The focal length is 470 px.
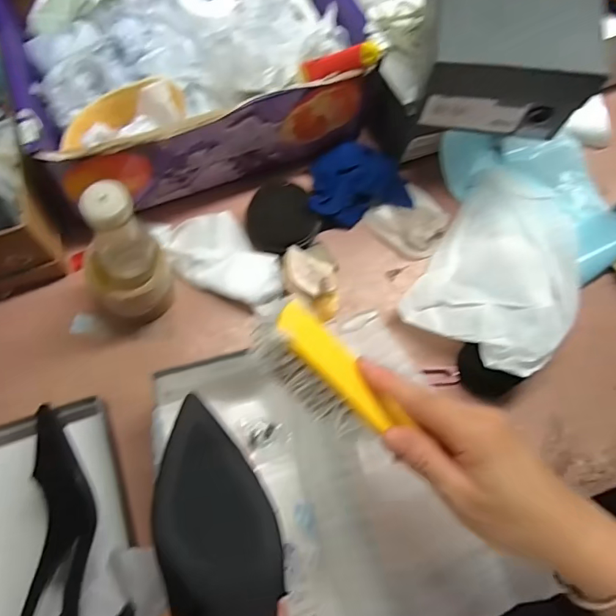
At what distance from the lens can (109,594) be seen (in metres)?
0.437

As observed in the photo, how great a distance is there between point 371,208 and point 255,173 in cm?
16.1

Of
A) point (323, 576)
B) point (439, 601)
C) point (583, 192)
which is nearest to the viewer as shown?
point (439, 601)

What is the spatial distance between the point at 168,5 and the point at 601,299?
0.634 metres

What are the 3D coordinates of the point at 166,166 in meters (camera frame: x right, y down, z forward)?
(-0.168, -0.166, 0.527)

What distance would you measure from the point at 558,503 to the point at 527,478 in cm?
2.2

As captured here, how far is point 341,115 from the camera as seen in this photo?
57.8 cm

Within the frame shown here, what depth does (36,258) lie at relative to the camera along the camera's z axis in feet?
1.638

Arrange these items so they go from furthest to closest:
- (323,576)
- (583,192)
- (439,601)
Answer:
(583,192) > (323,576) > (439,601)

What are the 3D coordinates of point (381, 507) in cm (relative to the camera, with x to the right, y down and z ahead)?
(5.7, 16.4, 39.3)

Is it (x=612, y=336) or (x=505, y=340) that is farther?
(x=612, y=336)

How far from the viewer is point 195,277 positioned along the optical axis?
1.821 ft

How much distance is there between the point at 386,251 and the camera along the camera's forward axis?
2.013 ft

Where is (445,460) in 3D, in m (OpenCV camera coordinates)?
(0.078, 0.089, 0.285)

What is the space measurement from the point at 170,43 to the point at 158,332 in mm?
338

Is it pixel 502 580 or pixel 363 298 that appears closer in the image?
pixel 502 580

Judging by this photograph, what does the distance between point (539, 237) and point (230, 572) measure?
0.530 metres

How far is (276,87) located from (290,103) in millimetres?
30

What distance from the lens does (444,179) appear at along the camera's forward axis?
2.083ft

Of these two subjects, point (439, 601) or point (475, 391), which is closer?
point (439, 601)

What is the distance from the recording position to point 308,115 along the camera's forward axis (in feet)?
1.827

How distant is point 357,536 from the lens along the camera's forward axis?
428 millimetres

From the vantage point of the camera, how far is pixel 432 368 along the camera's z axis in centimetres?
55.9
